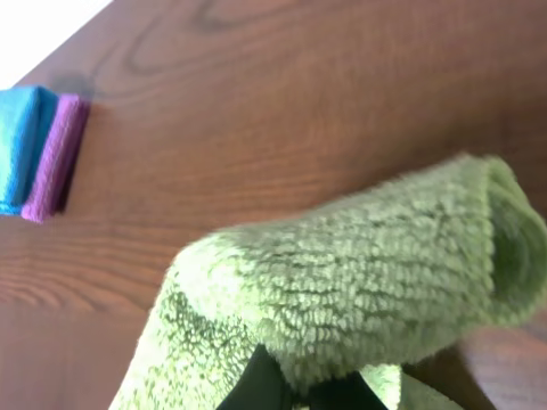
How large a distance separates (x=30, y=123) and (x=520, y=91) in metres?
0.45

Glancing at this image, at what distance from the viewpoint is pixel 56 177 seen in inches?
16.36

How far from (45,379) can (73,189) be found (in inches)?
7.90

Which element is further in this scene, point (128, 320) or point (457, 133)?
point (128, 320)

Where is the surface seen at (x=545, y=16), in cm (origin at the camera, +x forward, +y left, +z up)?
(14.7, -11.5, 8.0)

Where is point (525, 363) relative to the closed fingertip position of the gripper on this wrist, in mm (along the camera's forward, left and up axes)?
(41, -91, -27)

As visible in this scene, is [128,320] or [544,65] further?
[128,320]

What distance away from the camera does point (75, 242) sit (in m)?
0.40

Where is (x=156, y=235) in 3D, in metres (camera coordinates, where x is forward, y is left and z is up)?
(0.305, 0.094, -0.024)

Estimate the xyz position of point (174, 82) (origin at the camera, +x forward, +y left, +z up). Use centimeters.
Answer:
(32.4, 8.5, 10.6)

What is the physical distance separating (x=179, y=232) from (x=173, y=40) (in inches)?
7.00

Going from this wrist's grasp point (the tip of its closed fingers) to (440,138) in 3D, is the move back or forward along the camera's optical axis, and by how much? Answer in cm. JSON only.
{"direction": "forward", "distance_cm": 7.4}

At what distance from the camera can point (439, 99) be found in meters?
0.17

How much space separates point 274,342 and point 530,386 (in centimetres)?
12.1

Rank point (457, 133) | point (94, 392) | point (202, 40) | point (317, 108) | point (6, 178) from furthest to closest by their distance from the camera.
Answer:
point (6, 178) → point (94, 392) → point (202, 40) → point (317, 108) → point (457, 133)

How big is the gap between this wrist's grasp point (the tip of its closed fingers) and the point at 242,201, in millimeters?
159

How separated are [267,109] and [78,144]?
0.944ft

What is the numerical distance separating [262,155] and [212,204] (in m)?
0.05

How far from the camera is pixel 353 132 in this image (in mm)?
200

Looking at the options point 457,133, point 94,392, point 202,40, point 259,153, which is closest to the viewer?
point 457,133

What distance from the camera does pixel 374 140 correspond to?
0.19m

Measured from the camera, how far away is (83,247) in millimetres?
384

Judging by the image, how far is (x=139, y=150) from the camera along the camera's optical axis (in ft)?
1.12

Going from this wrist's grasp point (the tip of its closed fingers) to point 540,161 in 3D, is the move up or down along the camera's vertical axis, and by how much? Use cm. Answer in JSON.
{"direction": "up", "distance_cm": 5.2}

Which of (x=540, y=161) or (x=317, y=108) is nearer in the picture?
(x=540, y=161)

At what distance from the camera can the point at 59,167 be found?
416 millimetres

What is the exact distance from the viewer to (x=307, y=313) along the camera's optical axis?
7.8 cm
